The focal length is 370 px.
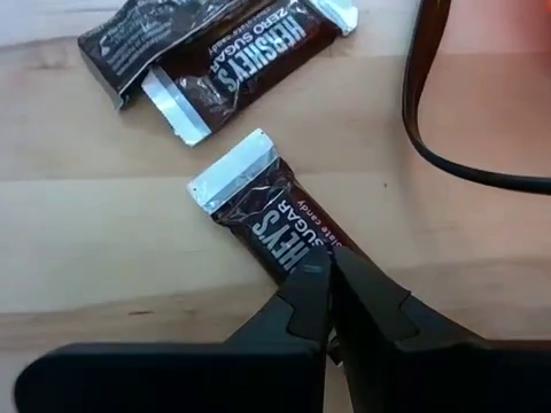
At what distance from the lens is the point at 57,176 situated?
5.45 inches

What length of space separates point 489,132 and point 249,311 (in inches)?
3.92

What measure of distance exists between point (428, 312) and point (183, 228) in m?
0.09

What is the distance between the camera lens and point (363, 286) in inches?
3.14

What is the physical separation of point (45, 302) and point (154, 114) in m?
0.07

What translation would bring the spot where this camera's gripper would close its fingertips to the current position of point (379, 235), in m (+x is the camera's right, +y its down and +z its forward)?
(0.016, -0.009, 0.012)

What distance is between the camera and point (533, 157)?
0.387 feet

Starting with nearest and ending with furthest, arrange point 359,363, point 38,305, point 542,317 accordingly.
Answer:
1. point 359,363
2. point 542,317
3. point 38,305

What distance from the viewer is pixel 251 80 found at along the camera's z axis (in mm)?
131

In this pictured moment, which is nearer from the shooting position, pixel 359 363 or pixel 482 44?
pixel 359 363

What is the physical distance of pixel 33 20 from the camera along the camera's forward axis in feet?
0.51

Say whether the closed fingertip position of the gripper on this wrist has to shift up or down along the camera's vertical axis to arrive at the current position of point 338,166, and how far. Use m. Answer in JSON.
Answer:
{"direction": "up", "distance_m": 0.032}

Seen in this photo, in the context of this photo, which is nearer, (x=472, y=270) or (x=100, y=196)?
(x=472, y=270)

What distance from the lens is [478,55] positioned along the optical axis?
0.13 metres

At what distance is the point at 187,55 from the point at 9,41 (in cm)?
7.8

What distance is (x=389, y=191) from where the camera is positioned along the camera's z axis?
0.401 feet

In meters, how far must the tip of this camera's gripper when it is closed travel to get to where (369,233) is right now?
0.02

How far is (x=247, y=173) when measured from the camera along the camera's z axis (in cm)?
12.5

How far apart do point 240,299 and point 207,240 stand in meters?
0.02

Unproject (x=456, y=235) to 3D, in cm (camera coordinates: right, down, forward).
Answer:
(5.8, 0.9, 11.7)

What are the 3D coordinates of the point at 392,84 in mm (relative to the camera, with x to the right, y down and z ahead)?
(41, -43, 130)

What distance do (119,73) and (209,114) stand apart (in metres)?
0.04

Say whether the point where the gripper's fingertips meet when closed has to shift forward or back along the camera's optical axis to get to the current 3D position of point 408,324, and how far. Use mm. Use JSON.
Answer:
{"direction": "back", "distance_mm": 45}

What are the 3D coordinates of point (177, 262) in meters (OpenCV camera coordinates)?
(-0.032, 0.018, 0.126)

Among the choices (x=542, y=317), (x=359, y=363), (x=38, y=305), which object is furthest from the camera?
(x=38, y=305)

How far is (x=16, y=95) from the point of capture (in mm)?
148
